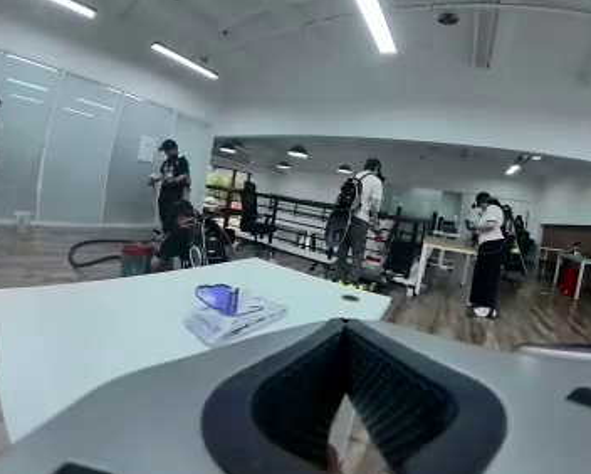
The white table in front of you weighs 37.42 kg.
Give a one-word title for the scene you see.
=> Office
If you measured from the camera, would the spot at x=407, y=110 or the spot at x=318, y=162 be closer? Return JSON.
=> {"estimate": "spot at x=407, y=110"}
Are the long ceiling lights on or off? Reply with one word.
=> On
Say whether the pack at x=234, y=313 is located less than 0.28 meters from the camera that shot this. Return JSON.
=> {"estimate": false}
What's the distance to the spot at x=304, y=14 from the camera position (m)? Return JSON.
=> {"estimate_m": 2.72}
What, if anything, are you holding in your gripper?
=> Nothing clearly visible
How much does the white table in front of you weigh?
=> The white table weighs 37.42 kg.
